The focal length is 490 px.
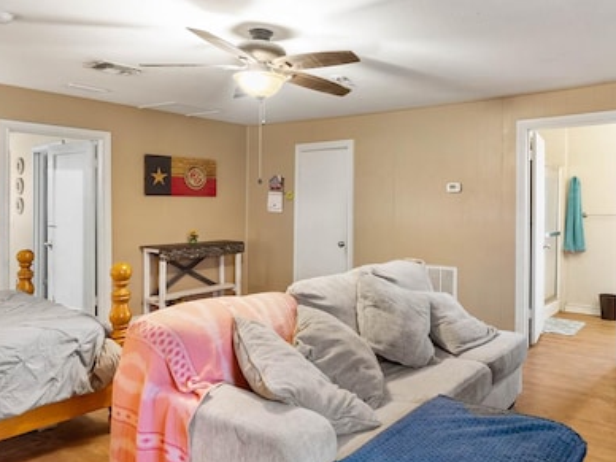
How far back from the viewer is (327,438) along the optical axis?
1.68m

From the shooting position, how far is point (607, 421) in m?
2.93

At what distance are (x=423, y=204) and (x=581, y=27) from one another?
8.57 feet

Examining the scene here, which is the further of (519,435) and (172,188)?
(172,188)

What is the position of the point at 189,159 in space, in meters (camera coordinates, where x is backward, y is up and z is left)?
(-5.97, 0.84, 1.33)

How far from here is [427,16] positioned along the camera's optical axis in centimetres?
261

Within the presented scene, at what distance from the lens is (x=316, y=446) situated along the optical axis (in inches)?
64.4

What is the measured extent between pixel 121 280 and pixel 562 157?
5397mm

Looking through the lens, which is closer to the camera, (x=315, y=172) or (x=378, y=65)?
(x=378, y=65)

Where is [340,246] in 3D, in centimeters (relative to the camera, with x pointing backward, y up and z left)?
(-572, -18, -40)

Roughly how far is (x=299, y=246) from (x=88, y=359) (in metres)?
3.30

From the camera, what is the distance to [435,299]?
10.0 ft

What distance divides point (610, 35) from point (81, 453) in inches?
155

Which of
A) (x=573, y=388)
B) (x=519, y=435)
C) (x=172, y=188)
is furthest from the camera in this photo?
(x=172, y=188)

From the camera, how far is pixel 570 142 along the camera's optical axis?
593 cm

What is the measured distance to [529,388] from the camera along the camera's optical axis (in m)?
3.52

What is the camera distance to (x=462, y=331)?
295cm

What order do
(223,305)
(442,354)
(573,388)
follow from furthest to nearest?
(573,388)
(442,354)
(223,305)

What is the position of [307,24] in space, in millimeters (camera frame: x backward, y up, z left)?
(-2849, 1201, -5)

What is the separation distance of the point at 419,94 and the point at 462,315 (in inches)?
88.5

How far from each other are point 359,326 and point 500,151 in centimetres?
262

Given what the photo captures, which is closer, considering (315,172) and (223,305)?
(223,305)

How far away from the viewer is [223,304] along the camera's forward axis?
2292mm
